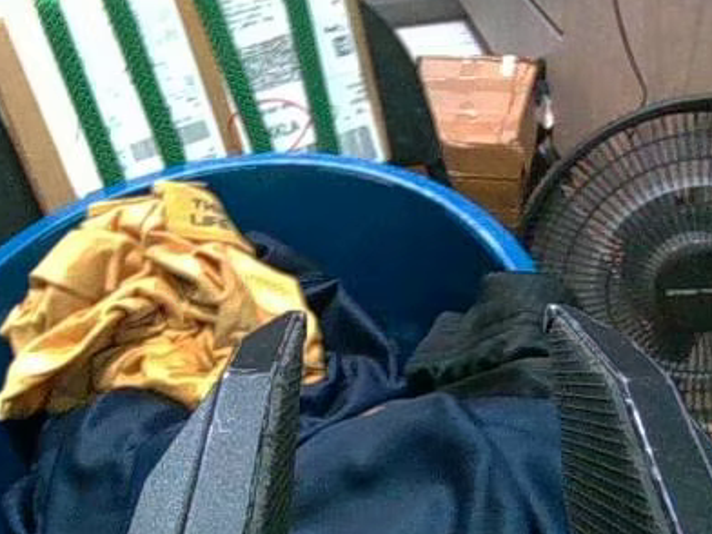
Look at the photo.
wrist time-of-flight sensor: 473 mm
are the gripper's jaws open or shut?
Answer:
the gripper is open, with a wide gap between its fingers.
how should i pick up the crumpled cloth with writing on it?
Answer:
pinch a fold and lift gently
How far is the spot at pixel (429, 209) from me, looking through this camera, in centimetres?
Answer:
40.0 centimetres
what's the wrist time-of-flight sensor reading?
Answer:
473 mm
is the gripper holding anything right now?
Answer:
no, there's nothing held between its fingers.
